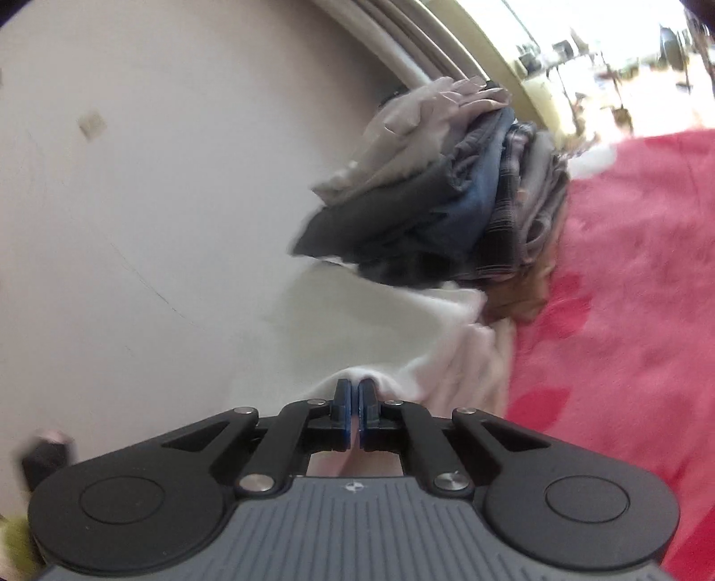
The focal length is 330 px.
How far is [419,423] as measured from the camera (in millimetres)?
82

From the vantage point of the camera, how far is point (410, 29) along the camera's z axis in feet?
3.132

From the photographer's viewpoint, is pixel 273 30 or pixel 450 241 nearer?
pixel 450 241

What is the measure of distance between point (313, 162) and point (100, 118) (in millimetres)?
820

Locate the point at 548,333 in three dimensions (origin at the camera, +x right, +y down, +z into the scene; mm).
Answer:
(139, 20, 210)

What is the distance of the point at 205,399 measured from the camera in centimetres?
97.9

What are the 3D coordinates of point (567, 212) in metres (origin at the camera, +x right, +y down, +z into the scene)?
(0.209, -0.091, 0.271)

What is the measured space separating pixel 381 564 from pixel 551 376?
191 mm

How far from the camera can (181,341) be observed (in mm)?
933

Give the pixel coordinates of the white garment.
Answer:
[402,331]

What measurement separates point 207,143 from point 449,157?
3.380ft

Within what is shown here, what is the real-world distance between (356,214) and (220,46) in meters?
1.235

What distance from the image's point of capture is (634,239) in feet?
0.641

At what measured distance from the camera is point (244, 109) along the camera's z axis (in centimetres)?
98.4

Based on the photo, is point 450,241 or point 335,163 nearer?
point 450,241

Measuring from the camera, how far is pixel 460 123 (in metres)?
0.204

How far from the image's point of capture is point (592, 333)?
0.182 metres

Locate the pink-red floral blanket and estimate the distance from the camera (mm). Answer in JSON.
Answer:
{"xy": [626, 291], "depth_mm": 179}

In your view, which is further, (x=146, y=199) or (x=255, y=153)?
(x=255, y=153)
